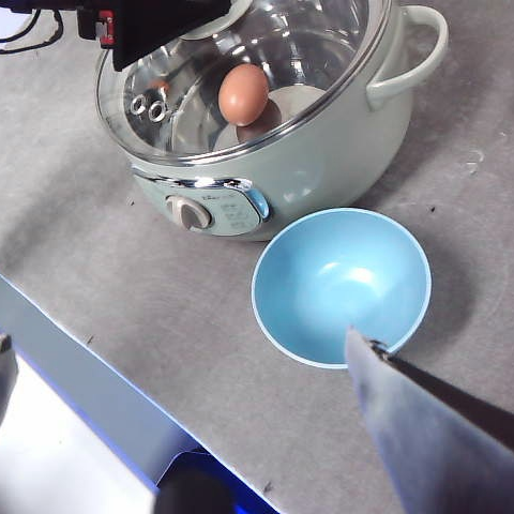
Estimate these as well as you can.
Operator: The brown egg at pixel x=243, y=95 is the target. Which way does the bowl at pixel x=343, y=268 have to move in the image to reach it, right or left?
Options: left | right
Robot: left
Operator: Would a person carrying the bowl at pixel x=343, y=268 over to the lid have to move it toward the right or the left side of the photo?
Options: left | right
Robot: left
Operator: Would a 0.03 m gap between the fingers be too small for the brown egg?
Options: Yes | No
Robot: Yes
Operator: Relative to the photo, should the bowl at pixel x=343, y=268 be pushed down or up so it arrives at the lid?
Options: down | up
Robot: up
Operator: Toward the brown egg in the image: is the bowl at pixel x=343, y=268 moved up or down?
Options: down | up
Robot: up
